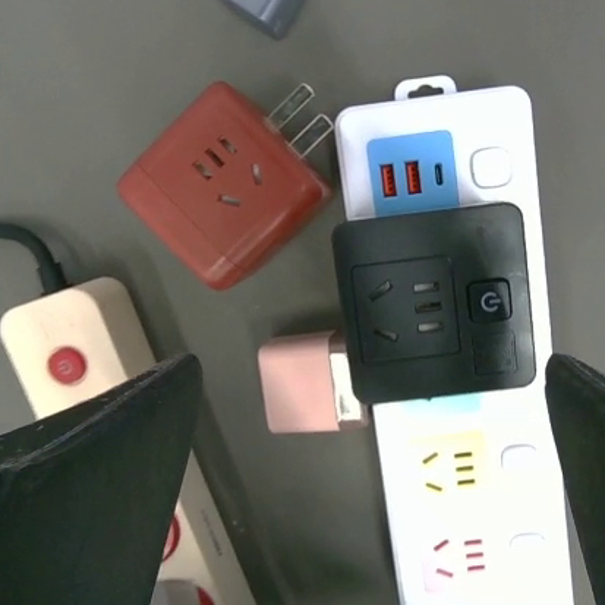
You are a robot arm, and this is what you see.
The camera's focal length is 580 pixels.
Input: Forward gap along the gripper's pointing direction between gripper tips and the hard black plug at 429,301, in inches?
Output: about 1.2 in
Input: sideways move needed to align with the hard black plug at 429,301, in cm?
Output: right by 1.7 cm
